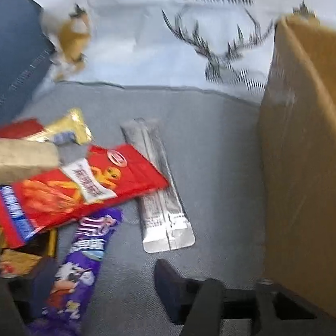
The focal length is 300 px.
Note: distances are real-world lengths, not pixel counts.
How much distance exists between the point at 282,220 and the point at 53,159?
19.7 cm

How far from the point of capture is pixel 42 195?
21.1 centimetres

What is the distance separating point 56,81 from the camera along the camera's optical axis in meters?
0.418

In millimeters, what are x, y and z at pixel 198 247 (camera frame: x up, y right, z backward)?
(-60, 25, -224)

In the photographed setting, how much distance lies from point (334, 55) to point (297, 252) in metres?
0.228

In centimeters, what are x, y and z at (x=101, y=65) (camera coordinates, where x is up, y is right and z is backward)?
(15.8, -9.5, -43.1)

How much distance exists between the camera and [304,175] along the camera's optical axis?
0.167 meters

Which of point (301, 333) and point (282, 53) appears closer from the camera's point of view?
point (301, 333)

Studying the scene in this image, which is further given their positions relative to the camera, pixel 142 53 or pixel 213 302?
pixel 142 53

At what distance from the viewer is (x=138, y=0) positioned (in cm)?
45.8

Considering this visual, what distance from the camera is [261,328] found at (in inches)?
2.55

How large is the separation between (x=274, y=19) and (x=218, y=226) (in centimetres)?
41.0

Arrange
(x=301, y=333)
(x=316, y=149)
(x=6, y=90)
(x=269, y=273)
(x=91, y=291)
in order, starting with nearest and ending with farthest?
(x=301, y=333), (x=316, y=149), (x=91, y=291), (x=269, y=273), (x=6, y=90)

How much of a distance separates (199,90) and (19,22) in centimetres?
26.5

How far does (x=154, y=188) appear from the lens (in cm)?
24.4

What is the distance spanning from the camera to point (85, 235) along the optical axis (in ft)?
0.672

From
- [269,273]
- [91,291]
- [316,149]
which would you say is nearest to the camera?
[316,149]

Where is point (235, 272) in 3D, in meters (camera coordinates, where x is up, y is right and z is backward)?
(-0.075, 0.052, -0.210)

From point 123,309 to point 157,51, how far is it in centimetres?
41.7

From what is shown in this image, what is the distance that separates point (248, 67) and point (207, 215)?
297 mm

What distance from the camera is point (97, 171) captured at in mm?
240

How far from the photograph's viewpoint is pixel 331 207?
125 millimetres
